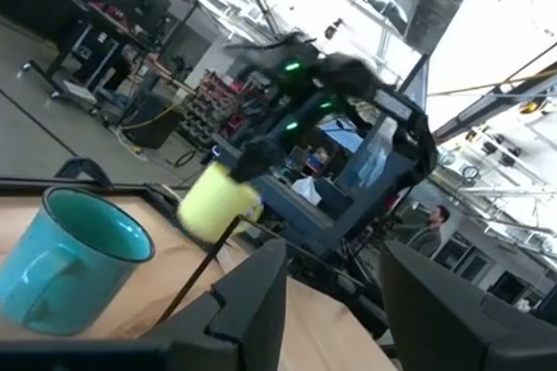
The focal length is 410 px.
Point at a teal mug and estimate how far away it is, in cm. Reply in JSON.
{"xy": [80, 250], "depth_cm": 32.9}
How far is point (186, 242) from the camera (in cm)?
76.7
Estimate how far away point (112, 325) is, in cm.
42.9
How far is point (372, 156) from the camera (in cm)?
117.2
